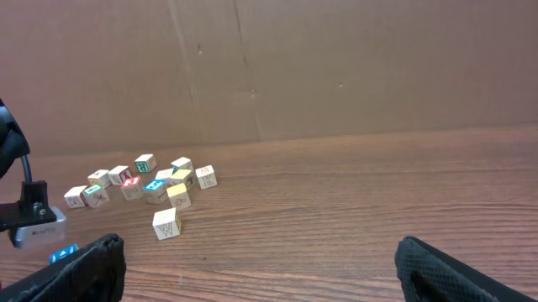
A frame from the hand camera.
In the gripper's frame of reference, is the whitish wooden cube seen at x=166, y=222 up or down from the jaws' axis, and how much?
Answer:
179 mm down.
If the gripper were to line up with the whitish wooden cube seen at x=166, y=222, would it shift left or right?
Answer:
Left.
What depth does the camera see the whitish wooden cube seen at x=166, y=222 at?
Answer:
379 mm.
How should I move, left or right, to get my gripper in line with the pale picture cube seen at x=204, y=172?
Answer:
Left.
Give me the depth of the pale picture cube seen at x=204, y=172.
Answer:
494 mm.
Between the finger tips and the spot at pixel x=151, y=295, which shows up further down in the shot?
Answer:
The spot at pixel x=151, y=295.
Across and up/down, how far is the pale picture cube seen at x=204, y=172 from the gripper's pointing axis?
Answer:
115 mm left, 171 mm down.
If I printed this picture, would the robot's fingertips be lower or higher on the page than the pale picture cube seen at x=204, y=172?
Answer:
Lower.
